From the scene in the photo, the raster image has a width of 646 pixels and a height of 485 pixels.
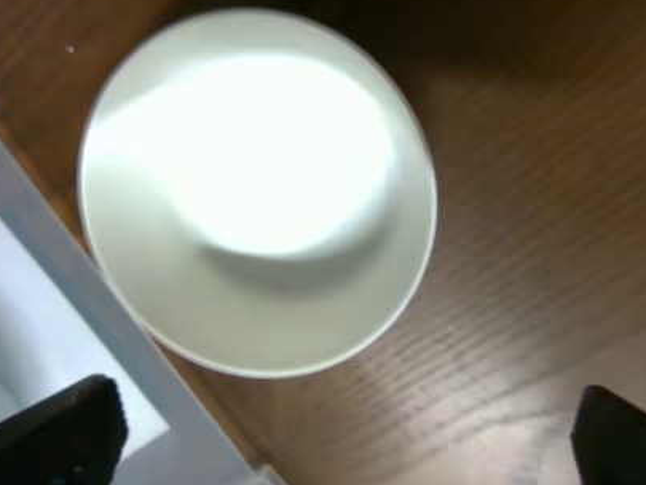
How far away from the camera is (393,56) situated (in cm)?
19.8

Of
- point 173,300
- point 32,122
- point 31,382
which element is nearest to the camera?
point 173,300

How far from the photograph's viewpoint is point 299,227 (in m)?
0.219

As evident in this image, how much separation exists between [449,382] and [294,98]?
136mm

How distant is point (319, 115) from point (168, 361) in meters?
0.132

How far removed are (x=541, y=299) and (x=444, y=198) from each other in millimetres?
58

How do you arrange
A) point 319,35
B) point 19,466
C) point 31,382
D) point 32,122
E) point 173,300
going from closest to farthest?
point 19,466 → point 319,35 → point 173,300 → point 32,122 → point 31,382

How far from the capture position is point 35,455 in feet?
0.239

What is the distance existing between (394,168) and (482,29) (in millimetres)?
61

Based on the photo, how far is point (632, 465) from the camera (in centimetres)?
7.5

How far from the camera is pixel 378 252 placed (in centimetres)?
20.5

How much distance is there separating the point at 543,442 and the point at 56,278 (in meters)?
0.230

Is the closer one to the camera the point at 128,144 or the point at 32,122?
the point at 128,144

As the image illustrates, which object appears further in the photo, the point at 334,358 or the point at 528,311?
the point at 528,311

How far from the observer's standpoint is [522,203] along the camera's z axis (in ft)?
0.660

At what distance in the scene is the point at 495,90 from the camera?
0.194 m

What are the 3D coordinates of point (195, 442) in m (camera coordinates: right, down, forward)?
(-0.060, 0.095, 0.249)

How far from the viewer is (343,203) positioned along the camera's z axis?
21.4 cm

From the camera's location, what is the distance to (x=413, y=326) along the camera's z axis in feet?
0.720

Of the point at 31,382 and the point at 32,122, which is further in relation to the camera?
the point at 31,382

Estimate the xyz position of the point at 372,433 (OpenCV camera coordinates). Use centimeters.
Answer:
(2.3, 8.6, 23.3)

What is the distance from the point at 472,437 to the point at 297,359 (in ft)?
0.317

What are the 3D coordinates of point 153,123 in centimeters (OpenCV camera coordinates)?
(-6.0, -4.2, 18.5)
